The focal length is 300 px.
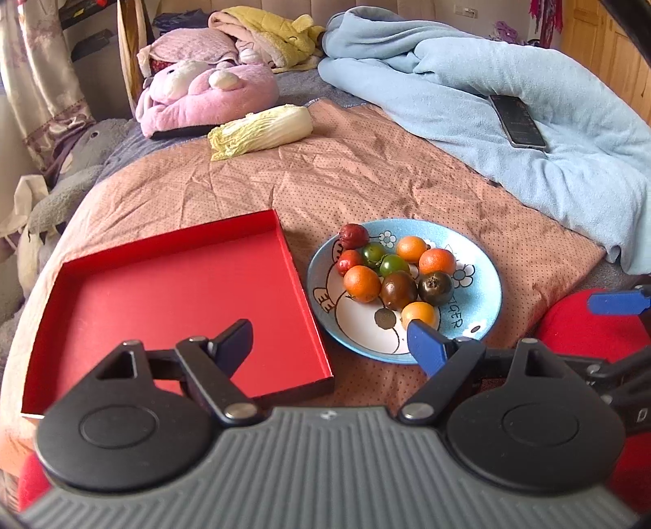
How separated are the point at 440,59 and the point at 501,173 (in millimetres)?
320

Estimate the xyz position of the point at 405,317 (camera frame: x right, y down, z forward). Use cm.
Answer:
(6.9, 6.1, 26.8)

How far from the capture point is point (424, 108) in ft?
1.72

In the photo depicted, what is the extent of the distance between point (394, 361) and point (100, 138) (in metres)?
1.44

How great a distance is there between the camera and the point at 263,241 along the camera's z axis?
15.02 inches

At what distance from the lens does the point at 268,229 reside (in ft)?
1.29

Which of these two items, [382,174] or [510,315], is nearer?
[510,315]

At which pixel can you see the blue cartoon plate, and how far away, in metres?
(480, 285), 0.299 metres

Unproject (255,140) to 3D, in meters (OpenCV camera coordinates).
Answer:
(-0.143, -0.212, 0.539)

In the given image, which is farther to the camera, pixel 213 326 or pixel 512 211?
pixel 512 211

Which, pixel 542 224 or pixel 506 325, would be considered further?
pixel 542 224

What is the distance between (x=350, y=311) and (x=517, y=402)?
0.831 feet

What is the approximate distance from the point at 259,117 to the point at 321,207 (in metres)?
0.26

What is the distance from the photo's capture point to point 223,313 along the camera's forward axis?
0.987 feet

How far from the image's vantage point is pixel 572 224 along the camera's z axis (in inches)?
13.80

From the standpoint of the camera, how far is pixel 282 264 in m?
0.35

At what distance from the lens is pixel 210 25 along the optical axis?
1070 mm

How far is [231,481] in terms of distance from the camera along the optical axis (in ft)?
0.13

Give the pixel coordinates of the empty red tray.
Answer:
(171, 293)

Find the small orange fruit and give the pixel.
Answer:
(419, 313)
